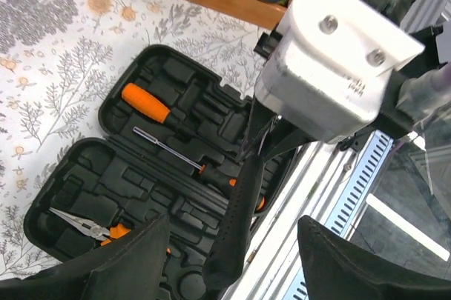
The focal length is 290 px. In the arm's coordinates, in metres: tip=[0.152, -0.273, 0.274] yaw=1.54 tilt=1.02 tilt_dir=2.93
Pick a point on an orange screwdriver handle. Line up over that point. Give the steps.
Orange screwdriver handle: at (136, 96)
Where the gripper would land: (232, 217)
Offset right in the picture ≈ -0.065 m
Offset up in the picture ≈ 0.150 m
Picture right, in the arm's axes = (cos(yaw), sin(yaw)) = (cos(1.54), sin(1.54)) = (0.031, 1.000)
Picture up, in the arm's axes = (-sin(yaw), cos(yaw)) = (-1.000, 0.031)
Move = offset right × picture right + offset up × picture up = -0.065 × (0.031, 1.000) + 0.150 × (-1.000, 0.031) = (-0.152, -0.060) m
New position = tip + move = (0.152, -0.273) + (-0.152, -0.060) = (0.000, -0.333) m
Length of the move = √((-0.152)² + (-0.060)²) = 0.163 m
Lined up before the move (within 0.02 m)? 0.163 ≥ 0.02, so no
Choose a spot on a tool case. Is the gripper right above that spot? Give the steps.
Tool case: at (113, 181)
Where the gripper would land: (232, 217)
Offset right in the picture ≈ -0.087 m
Offset up in the picture ≈ 0.042 m
Picture right, in the arm's axes = (cos(yaw), sin(yaw)) = (cos(1.54), sin(1.54)) = (0.031, 1.000)
Picture up, in the arm's axes = (-sin(yaw), cos(yaw)) = (-1.000, 0.031)
Move = offset right × picture right + offset up × picture up = -0.087 × (0.031, 1.000) + 0.042 × (-1.000, 0.031) = (-0.045, -0.086) m
New position = tip + move = (0.152, -0.273) + (-0.045, -0.086) = (0.107, -0.359) m
Length of the move = √((-0.045)² + (-0.086)²) = 0.097 m
Lined up (within 0.02 m)? 0.097 ≥ 0.02, so no
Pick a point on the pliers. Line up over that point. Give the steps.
Pliers: at (87, 227)
Where the gripper would land: (232, 217)
Offset right in the picture ≈ -0.114 m
Offset up in the picture ≈ -0.015 m
Picture right, in the arm's axes = (cos(yaw), sin(yaw)) = (cos(1.54), sin(1.54)) = (0.031, 1.000)
Picture up, in the arm's axes = (-sin(yaw), cos(yaw)) = (-1.000, 0.031)
Move = offset right × picture right + offset up × picture up = -0.114 × (0.031, 1.000) + (-0.015) × (-1.000, 0.031) = (0.011, -0.114) m
New position = tip + move = (0.152, -0.273) + (0.011, -0.114) = (0.163, -0.387) m
Length of the move = √(0.011² + (-0.114)²) = 0.115 m
Lined up before the move (within 0.02 m)? 0.115 ≥ 0.02, so no
